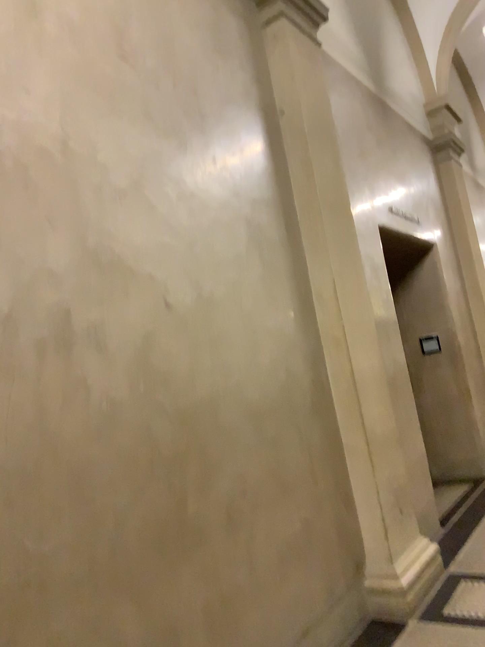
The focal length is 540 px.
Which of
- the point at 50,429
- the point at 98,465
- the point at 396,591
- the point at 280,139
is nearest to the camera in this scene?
the point at 50,429

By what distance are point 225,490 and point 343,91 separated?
3.91 metres

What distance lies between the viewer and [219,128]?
3084mm

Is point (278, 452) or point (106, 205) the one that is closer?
point (106, 205)

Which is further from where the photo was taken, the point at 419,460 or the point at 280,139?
the point at 419,460

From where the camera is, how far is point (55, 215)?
201cm

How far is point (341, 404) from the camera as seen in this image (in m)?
3.42

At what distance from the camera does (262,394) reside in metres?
2.90

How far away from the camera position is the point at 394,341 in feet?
14.2

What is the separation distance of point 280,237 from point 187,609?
6.98ft

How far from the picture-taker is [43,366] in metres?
1.84

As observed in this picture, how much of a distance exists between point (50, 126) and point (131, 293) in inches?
28.2

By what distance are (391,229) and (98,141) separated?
336 centimetres

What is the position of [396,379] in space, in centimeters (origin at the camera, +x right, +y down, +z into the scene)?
(123, 50, 425)

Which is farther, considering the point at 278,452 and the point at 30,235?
the point at 278,452

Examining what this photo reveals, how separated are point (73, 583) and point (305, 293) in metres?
2.24

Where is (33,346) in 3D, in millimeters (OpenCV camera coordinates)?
(-709, 101, 1825)

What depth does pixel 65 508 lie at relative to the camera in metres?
1.81

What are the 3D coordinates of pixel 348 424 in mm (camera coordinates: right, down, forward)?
(678, 684, 3395)

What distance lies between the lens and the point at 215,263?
9.12 feet

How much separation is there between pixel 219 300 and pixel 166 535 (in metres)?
1.15

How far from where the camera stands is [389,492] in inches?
137

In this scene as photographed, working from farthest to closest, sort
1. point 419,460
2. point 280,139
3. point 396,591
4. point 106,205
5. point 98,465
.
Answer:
1. point 419,460
2. point 280,139
3. point 396,591
4. point 106,205
5. point 98,465
